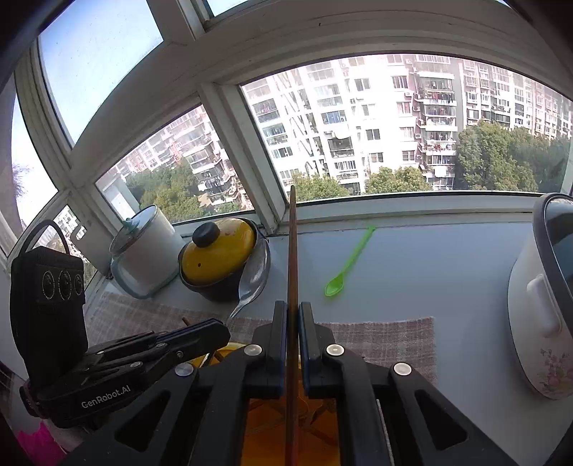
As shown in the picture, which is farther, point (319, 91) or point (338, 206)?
point (338, 206)

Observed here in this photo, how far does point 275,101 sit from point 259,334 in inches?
14.57

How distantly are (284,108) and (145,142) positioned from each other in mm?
366

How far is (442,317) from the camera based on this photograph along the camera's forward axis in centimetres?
24.1

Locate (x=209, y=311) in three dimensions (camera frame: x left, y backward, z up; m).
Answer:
(0.147, -0.382, -0.115)

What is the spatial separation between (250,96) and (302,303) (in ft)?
1.201

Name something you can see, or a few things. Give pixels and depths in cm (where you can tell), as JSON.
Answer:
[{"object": "grey sill", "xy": [411, 272], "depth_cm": 30.9}, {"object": "brown chopstick", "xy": [292, 243]}, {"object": "white canister", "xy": [147, 251], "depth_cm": 41.5}, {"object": "white lidded pot", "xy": [544, 293]}]

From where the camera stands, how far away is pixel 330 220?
0.444 metres

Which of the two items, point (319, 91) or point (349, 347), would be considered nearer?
point (349, 347)

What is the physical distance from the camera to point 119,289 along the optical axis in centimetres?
55.4

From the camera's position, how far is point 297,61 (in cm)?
23.7

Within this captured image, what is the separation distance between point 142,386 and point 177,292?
415mm

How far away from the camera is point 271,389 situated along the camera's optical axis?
0.065 m

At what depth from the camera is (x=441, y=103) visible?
0.793 ft

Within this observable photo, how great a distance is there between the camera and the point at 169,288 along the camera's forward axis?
470 mm

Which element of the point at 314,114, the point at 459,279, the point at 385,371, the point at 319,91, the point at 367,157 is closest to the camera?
the point at 385,371

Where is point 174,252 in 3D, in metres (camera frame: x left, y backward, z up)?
(0.271, -0.475, -0.007)

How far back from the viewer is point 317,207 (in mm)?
461
